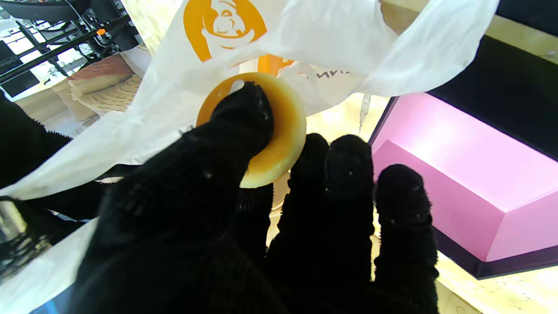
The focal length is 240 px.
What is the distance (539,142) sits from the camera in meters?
0.105

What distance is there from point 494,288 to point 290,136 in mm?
373

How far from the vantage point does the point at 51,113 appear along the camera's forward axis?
73.6cm

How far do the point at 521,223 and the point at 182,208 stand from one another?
254mm

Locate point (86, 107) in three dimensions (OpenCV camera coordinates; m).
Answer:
(-0.605, -0.169, 0.751)

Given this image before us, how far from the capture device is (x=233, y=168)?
68mm

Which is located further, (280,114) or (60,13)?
(60,13)

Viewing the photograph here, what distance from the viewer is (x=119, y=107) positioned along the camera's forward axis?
0.751 m

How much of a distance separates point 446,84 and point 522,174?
131 millimetres

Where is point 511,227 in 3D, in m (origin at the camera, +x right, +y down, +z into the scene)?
(0.193, 0.055, 0.193)

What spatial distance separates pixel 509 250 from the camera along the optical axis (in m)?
0.174

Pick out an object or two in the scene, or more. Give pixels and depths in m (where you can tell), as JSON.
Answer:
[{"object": "bag", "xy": [331, 52]}, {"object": "donut", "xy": [290, 128], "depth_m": 0.103}]

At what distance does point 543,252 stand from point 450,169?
0.100m

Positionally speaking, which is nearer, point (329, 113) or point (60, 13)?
point (329, 113)

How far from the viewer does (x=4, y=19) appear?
246.6 cm

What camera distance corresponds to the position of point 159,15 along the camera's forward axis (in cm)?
48.2

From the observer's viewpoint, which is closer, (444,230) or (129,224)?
(129,224)

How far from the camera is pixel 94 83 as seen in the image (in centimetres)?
82.9
